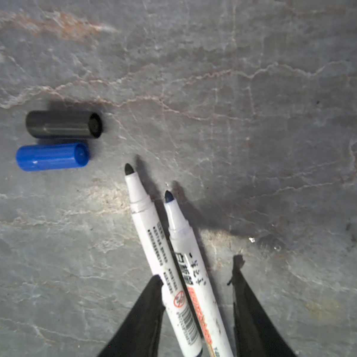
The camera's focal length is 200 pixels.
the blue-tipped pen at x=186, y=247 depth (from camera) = 0.108 m
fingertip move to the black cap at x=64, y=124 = Left 0.065 m; up 0.062 m; forward 0.038 m
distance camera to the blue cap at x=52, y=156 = 0.105 m
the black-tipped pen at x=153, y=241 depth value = 0.110 m
